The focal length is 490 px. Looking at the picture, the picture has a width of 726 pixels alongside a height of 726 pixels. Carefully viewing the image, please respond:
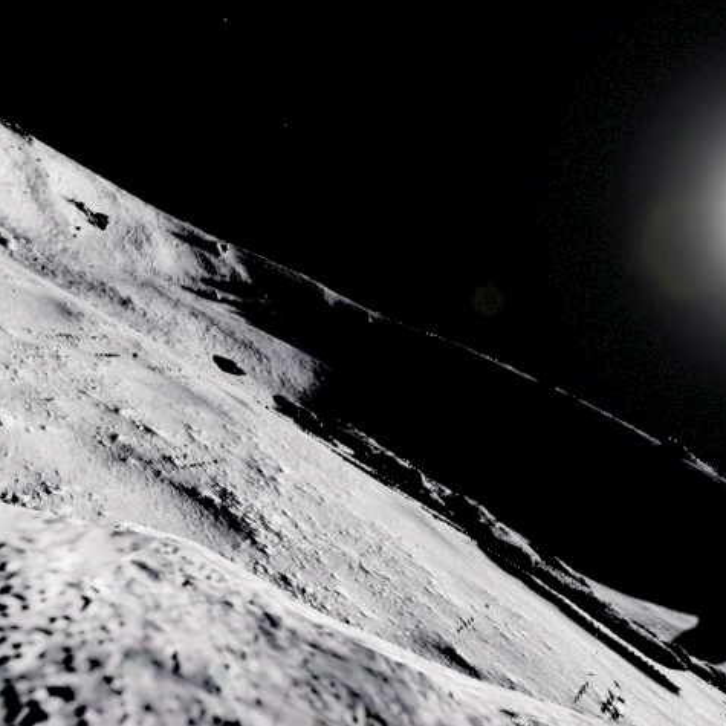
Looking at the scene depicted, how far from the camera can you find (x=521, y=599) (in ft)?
14.1

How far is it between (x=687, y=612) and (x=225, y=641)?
67.7m

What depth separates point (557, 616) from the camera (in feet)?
14.9

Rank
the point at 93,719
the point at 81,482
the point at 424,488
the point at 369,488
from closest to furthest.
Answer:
1. the point at 93,719
2. the point at 81,482
3. the point at 369,488
4. the point at 424,488

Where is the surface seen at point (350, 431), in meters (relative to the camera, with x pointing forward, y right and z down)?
(9.35, -0.18, 1.26)

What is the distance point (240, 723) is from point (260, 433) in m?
3.58

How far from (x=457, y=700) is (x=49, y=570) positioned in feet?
3.85

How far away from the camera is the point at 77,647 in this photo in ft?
3.81

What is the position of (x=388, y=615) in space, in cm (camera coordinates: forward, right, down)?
(250, 14, 123)

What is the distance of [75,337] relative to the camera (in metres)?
4.32

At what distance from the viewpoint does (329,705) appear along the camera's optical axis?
130 cm

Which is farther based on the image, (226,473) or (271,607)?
(226,473)

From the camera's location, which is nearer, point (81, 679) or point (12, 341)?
point (81, 679)

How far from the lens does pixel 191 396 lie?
4.57 meters

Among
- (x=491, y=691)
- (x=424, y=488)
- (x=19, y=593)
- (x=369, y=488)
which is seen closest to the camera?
(x=19, y=593)

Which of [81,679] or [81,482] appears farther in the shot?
[81,482]

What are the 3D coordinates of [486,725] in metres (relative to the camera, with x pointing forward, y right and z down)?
(1.47, 0.36, 1.03)

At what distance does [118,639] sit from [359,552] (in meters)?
2.04

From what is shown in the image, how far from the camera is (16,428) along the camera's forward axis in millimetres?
2268

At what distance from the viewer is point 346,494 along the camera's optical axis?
4.26 m

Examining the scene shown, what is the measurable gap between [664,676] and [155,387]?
5.56 m

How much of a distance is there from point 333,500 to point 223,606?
7.99 ft

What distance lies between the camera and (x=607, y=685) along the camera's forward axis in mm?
3265
